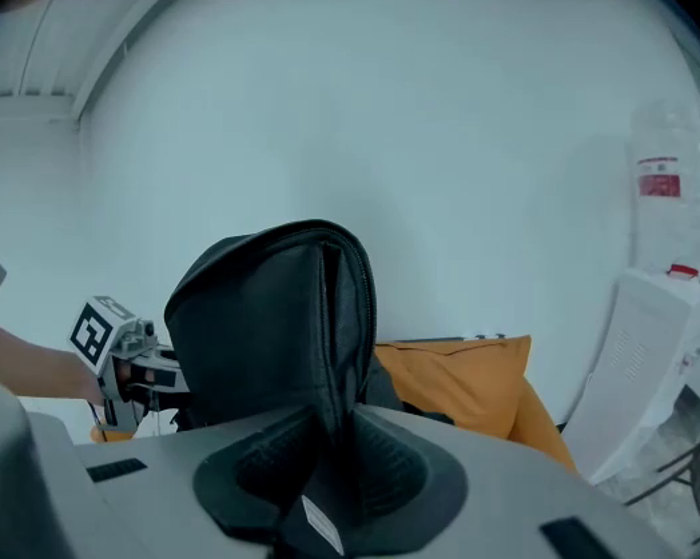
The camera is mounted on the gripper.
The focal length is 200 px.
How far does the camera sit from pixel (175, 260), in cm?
81.2 cm
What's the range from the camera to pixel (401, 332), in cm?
65.7 cm
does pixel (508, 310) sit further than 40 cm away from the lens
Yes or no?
yes
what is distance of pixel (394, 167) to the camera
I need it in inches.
21.5 in
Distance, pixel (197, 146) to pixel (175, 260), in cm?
55.5 cm
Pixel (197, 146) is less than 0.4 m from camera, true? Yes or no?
no
